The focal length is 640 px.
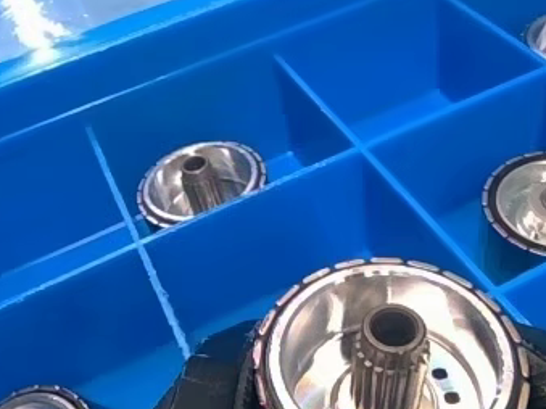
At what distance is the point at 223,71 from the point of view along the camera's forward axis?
174 millimetres

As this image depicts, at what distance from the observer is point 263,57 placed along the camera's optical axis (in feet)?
0.578

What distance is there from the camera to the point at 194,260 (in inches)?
5.61

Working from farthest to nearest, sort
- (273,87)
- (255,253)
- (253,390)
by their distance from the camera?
1. (273,87)
2. (255,253)
3. (253,390)

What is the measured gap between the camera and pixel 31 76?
154 mm

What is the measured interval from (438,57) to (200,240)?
101 mm

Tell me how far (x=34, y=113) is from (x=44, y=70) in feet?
0.035

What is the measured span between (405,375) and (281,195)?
7.5cm

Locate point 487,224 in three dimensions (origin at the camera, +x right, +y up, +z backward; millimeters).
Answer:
(51, -5, -149)

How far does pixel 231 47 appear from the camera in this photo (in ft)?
0.565

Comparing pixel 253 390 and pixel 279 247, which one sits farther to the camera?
pixel 279 247

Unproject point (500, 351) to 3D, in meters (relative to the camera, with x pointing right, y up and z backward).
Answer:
(0.030, -0.019, -0.080)

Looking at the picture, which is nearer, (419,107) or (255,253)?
(255,253)

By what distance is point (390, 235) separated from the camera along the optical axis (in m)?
0.147

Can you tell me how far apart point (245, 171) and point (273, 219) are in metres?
0.020

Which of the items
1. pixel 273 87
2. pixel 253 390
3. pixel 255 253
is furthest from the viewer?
pixel 273 87

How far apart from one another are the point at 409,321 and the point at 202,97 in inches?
4.41

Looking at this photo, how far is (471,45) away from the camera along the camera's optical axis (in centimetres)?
18.4

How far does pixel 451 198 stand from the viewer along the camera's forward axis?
0.168 meters

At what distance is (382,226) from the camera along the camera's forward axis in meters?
0.150

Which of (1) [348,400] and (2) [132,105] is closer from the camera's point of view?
(1) [348,400]

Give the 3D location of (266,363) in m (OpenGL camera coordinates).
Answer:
(-0.001, -0.020, -0.081)

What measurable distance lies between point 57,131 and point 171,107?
0.030 m
